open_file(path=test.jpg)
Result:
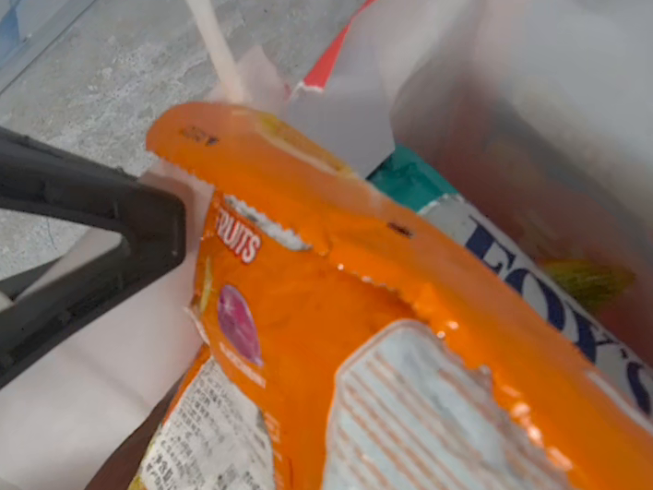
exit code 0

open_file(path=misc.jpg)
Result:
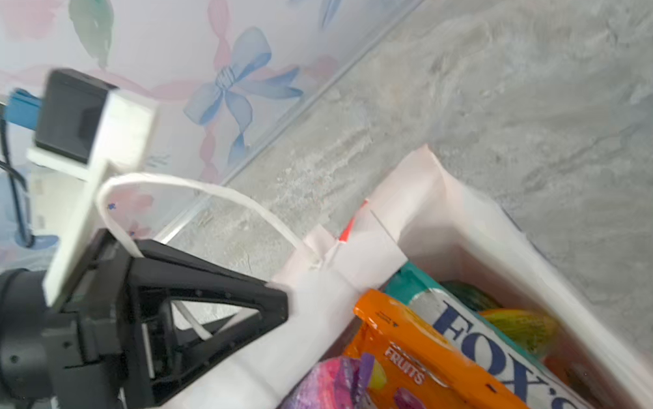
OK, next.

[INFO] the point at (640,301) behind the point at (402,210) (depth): 174 mm
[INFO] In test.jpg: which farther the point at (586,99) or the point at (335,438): the point at (586,99)
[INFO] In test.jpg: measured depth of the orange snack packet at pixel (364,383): 83 mm
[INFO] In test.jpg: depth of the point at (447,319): 82 mm
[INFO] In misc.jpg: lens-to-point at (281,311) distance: 217 mm
